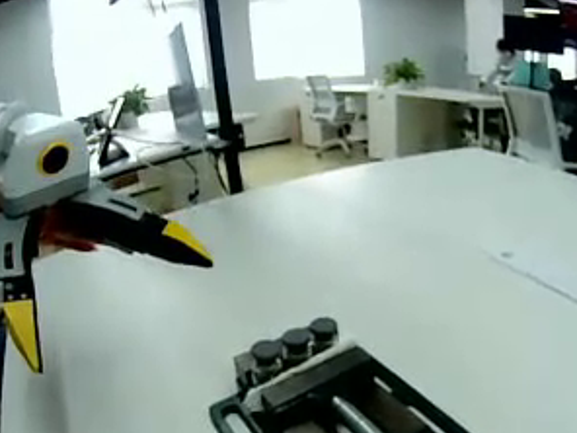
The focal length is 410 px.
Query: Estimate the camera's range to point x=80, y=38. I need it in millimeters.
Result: Approx. 3526 millimeters.
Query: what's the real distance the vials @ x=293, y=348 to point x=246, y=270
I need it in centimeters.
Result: Approx. 24.1 centimeters.
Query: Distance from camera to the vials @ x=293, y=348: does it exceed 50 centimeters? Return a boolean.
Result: False
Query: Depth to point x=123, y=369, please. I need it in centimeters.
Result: Approx. 33.8 centimeters.
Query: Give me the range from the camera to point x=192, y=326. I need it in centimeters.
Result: Approx. 39.5 centimeters.
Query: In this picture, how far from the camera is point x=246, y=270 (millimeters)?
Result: Approx. 497 millimeters.
